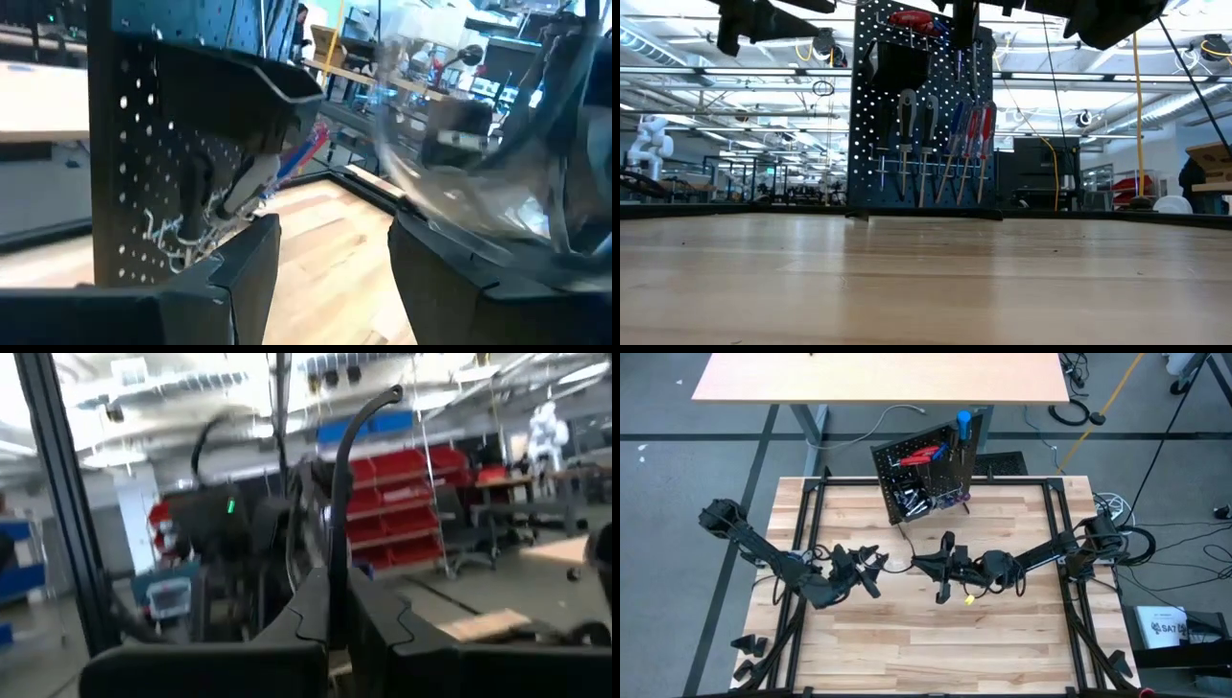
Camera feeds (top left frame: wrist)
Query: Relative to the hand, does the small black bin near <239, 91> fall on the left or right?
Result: Left.
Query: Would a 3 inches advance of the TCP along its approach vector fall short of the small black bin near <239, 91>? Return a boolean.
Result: True
